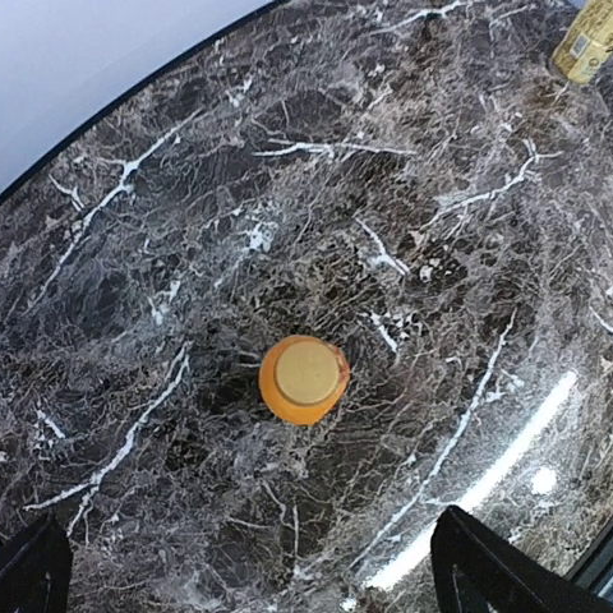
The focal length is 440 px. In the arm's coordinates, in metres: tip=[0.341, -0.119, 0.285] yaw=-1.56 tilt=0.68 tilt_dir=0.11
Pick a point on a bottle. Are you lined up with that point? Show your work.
Bottle: at (305, 370)
Where the gripper would land, going straight down: (276, 455)
Gap right in the picture ≈ 0.021 m
Gap up in the picture ≈ 0.059 m
Picture right, in the arm's axes = (cos(yaw), sin(yaw)) = (cos(-1.56), sin(-1.56)) = (0.011, -1.000)
Picture up, in the arm's axes = (-sin(yaw), cos(yaw)) = (1.000, 0.011)
Move = gap right × picture right + gap up × picture up = 0.021 × (0.011, -1.000) + 0.059 × (1.000, 0.011) = (0.059, -0.020) m
Target = tip + move = (0.341, -0.119) + (0.059, -0.020) = (0.400, -0.139) m
Length of the move = √(0.059² + (-0.020)²) = 0.062 m
Lined up (within 0.02 m)? 0.062 ≥ 0.02, so no
